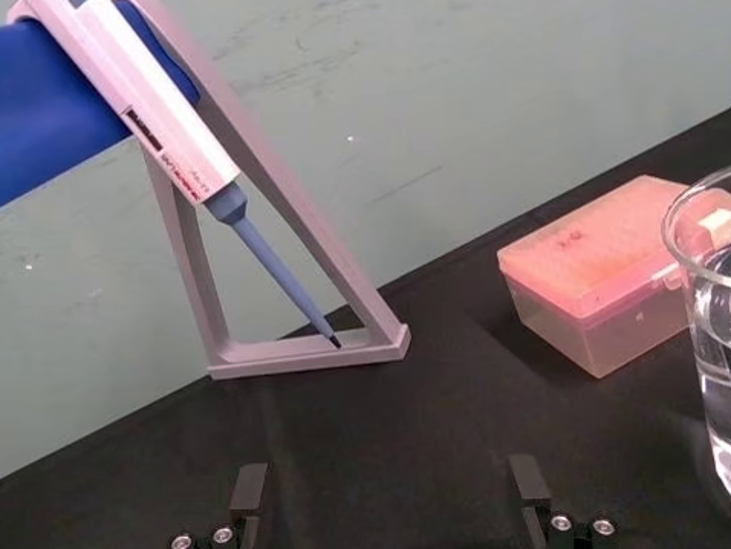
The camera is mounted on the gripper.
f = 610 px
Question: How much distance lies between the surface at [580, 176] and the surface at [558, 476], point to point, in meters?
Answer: 0.628 m

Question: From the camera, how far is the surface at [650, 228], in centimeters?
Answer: 30.8 cm

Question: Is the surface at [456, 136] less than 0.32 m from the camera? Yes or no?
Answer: no

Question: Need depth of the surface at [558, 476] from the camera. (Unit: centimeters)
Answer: 28.2 cm

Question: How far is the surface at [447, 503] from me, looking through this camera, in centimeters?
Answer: 29.4 cm

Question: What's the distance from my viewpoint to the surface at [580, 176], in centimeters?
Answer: 82.9 cm

